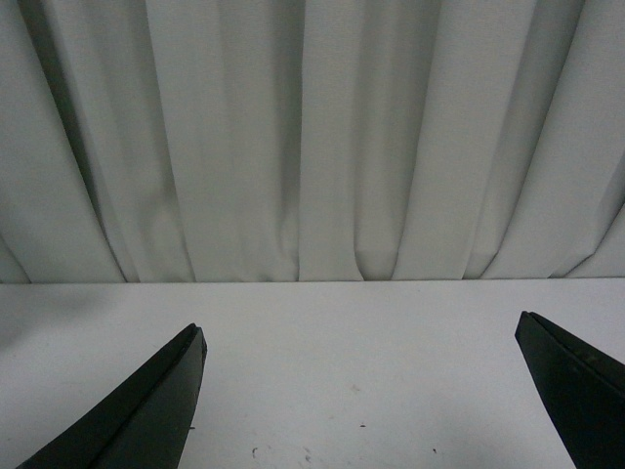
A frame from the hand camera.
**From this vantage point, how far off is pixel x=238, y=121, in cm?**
Around 39.6 centimetres

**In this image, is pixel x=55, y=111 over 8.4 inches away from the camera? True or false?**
True

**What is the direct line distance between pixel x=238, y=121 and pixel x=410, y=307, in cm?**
Around 30.6 centimetres

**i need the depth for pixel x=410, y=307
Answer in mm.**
Around 498 millimetres

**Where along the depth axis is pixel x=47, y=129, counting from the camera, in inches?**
Around 15.9 inches

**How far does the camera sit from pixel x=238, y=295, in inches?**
Around 20.5 inches

